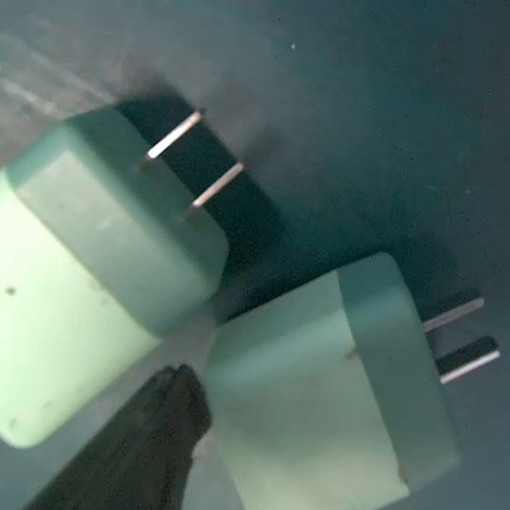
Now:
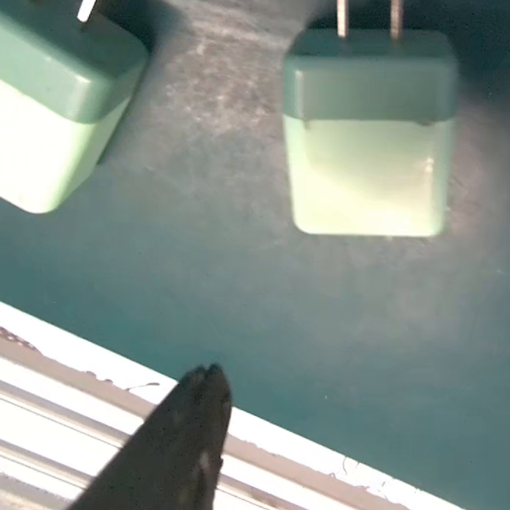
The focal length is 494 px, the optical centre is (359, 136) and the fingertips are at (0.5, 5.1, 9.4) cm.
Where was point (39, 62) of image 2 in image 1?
[140, 252]
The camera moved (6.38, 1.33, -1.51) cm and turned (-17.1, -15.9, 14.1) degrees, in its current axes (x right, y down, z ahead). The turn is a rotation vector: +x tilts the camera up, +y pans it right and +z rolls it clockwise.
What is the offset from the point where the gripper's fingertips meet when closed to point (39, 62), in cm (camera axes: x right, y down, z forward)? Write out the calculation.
Match in image 1: (140, 252)
Lens distortion: small
Corrected for the turn = (140, 252) rotated by (17.1, 15.9, -14.1) degrees = (307, 129)
Shift in x = 307 − 39 = 268 px
Pixels from centre = 307 − 359 = -52 px
Depth = (focal length × move right − pixels from centre × move ahead) ÷ shift = (494 × 6.38 − (-52) × (-1.51)) ÷ 268 = (3151.72 − 78.52) ÷ 268 = 3073.2 ÷ 268 = 11.5 cm
Right of the camera = (x − centre x) × depth ÷ focal length = (39 − 359) × 11.5 ÷ 494 = -7.4 cm
Down from the camera = (y − centre y) × depth ÷ focal length = (62 − 136) × 11.5 ÷ 494 = -1.7 cm
Offset = (right, down, depth) − fingertips = (-7.4, -1.7, 11.5) − (0.5, 5.1, 9.4) = (-7.9, -6.8, 2.1) cm
If I closed now, would that point be between the fingertips? no
